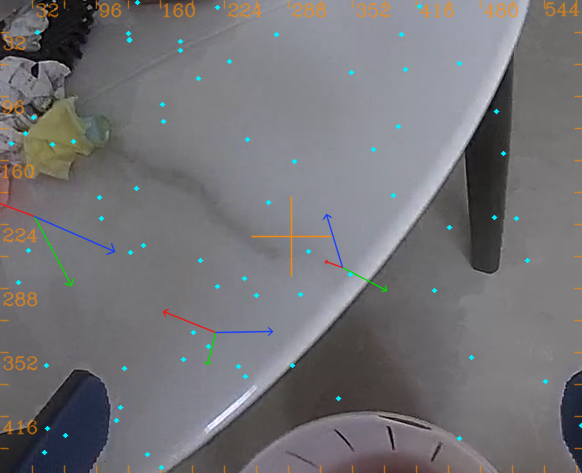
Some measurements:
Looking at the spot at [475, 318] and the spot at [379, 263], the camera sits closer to the spot at [379, 263].
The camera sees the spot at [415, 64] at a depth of 26.8 cm.
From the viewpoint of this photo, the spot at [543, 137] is 100.6 cm away.
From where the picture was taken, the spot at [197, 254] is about 25.2 cm away.
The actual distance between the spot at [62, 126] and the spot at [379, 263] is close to 18.0 cm.
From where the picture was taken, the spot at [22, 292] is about 26.8 cm away.
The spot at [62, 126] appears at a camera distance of 27.4 cm.
